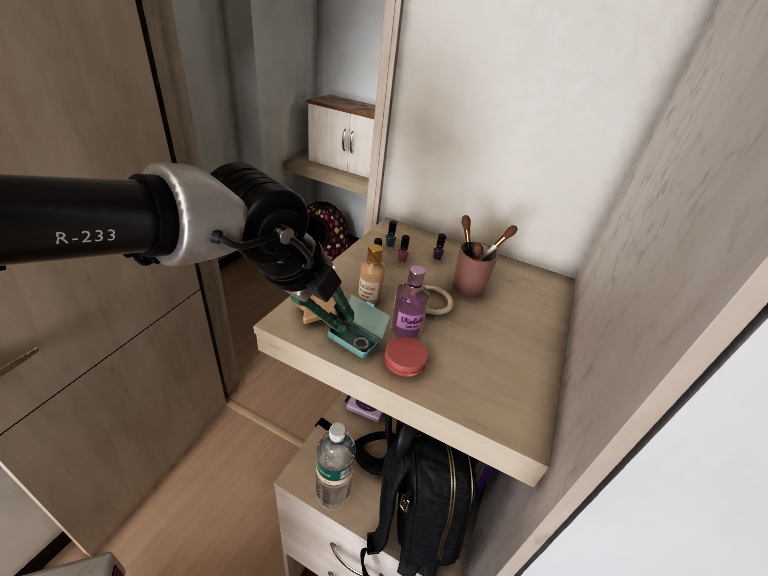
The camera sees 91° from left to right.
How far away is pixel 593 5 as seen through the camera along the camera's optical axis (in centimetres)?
59.6

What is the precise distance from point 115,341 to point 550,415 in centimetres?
128.8

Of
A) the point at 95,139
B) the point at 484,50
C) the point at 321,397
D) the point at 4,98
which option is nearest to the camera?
the point at 484,50

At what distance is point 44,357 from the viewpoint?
1018 mm

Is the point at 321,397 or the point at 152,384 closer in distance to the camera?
the point at 152,384

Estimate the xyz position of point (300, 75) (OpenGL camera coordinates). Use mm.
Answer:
(-579, 1473, -2628)

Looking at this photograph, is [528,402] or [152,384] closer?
[528,402]

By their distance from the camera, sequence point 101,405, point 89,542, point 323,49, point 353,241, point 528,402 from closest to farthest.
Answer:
point 528,402 → point 101,405 → point 89,542 → point 323,49 → point 353,241

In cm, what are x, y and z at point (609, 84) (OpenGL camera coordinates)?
(37.9, 34.2, -63.6)

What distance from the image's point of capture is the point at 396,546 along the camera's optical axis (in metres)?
0.836

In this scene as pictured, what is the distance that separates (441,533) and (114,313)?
1.123 meters

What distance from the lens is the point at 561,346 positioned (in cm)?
64.7

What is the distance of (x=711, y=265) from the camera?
26.7cm

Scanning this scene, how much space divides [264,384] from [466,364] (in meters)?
1.757

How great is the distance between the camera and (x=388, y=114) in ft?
2.678

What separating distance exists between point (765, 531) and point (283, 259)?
0.452m

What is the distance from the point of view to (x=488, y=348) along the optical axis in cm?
62.3

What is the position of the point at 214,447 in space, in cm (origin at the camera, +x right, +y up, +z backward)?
(-79.9, -75.2, -178.8)

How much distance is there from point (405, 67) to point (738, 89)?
0.572m

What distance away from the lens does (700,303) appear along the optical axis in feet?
0.860

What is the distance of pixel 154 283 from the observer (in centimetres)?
129.0

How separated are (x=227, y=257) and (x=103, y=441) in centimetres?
180.6

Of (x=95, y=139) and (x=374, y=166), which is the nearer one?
(x=374, y=166)
